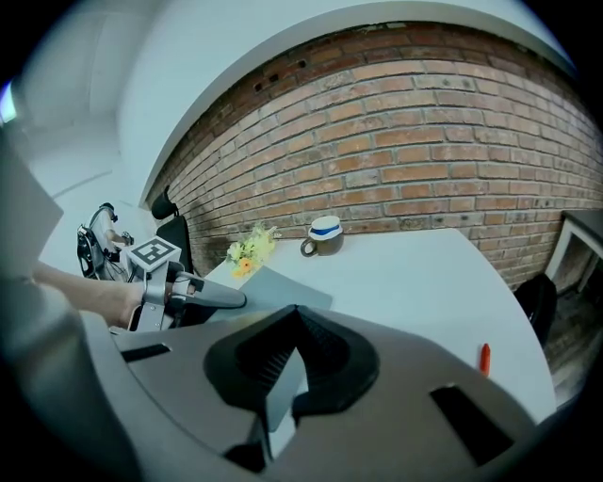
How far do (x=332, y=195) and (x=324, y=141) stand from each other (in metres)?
0.19

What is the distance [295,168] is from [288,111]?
0.725ft

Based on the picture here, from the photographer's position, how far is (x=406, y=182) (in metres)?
0.39

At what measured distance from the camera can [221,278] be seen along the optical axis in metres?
0.42

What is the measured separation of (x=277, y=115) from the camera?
44.0 centimetres

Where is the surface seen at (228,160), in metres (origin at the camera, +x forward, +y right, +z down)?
(0.618, -0.352, -0.383)

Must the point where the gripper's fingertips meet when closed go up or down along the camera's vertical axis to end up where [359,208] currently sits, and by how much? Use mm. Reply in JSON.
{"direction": "up", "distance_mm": 159}

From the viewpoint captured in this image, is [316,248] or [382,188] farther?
[382,188]

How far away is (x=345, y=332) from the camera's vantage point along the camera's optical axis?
66 millimetres

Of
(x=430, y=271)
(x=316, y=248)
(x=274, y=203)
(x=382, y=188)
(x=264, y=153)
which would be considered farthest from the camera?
(x=274, y=203)

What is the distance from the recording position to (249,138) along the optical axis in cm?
52.6

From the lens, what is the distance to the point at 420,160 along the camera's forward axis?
33.7 centimetres

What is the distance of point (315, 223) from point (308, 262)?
107 millimetres

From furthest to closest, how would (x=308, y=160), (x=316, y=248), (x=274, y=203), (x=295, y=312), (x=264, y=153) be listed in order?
(x=274, y=203)
(x=264, y=153)
(x=308, y=160)
(x=316, y=248)
(x=295, y=312)

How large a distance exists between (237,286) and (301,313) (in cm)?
32.3

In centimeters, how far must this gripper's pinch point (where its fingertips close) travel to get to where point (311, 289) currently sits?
19.4

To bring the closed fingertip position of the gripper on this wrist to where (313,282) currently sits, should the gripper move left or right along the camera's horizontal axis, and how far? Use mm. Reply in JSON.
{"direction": "right", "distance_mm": 38}

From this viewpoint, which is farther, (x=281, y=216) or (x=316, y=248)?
(x=281, y=216)

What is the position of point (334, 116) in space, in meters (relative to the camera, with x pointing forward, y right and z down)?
(0.378, 0.118, -0.399)

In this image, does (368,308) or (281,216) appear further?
(281,216)

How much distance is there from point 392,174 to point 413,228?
21.2 centimetres

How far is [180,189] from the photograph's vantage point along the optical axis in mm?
913

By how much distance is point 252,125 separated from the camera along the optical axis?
49.3cm

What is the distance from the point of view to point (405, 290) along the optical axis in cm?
21.1

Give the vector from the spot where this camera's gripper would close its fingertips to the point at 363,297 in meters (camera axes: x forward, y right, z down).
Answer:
(0.125, 0.122, 0.057)

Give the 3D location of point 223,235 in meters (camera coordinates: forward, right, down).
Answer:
(0.910, -0.516, -0.009)

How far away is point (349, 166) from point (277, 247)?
0.38 meters
